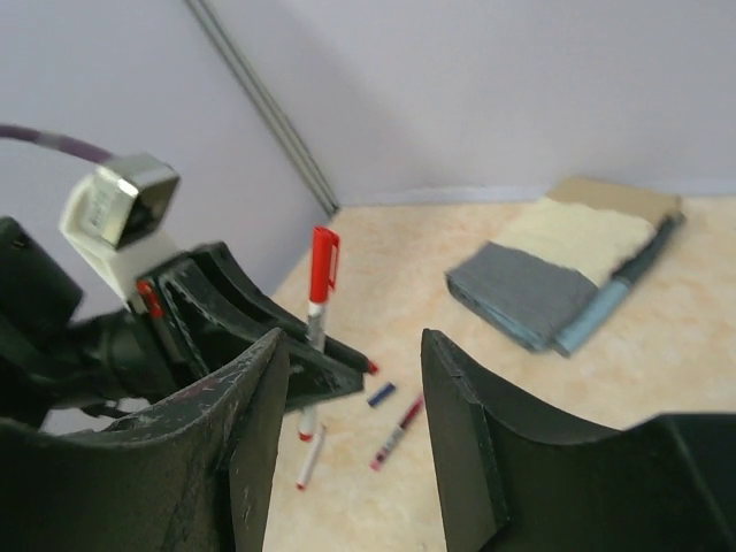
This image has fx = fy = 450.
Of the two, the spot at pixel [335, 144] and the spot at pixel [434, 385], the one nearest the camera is the spot at pixel [434, 385].
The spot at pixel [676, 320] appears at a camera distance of 0.494 m.
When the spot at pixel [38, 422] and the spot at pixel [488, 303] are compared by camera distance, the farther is the spot at pixel [488, 303].
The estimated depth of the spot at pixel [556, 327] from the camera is 0.520 m.
